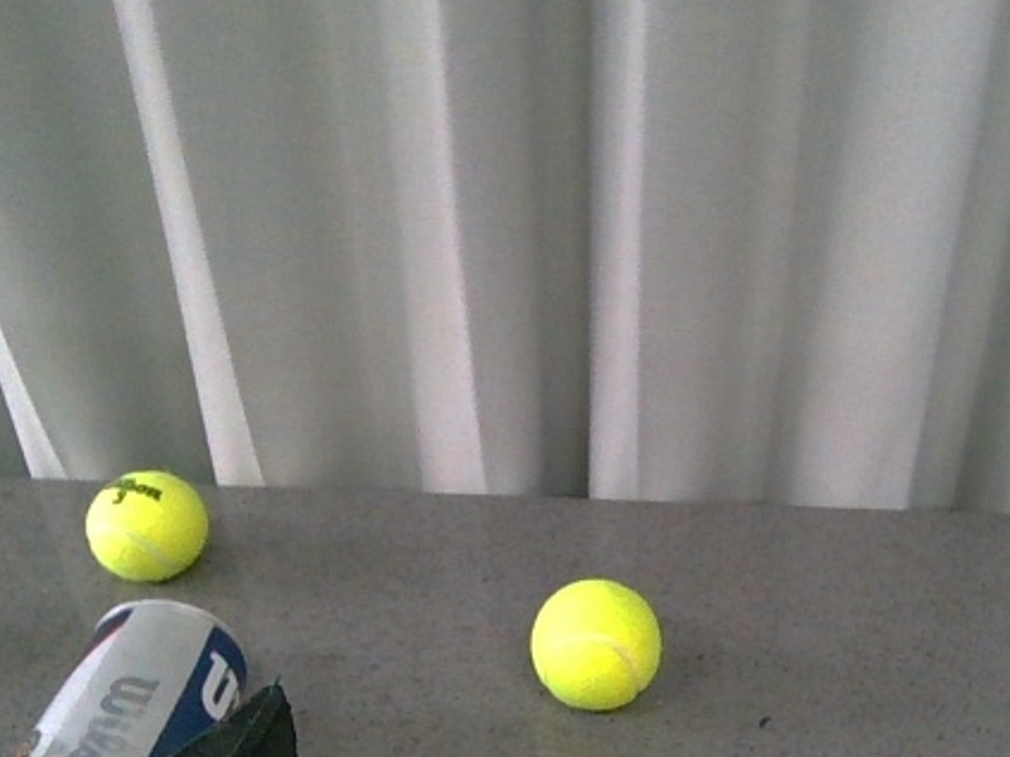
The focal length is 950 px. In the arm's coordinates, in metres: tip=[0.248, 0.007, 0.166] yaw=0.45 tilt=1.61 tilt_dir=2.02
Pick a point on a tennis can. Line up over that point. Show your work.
Tennis can: pixel (96, 734)
Spot straight below the gripper: below the image
Gap right in the image ≈ -0.220 m
Gap up in the image ≈ 0.220 m
Image right, in the arm's axes = (cos(yaw), sin(yaw)) = (cos(0.45), sin(0.45)) = (0.900, 0.435)
Image up, in the arm's axes = (-sin(yaw), cos(yaw)) = (-0.435, 0.900)
Move = gap right · image right + gap up · image up = -0.220 · (0.900, 0.435) + 0.220 · (-0.435, 0.900) = (-0.294, 0.102) m
Target = tip + move = (0.248, 0.007) + (-0.294, 0.102) = (-0.046, 0.109) m
Length of the move = √((-0.294)² + 0.102²) = 0.311 m
Already lined up (within 0.02 m)? 0.311 ≥ 0.02, so no
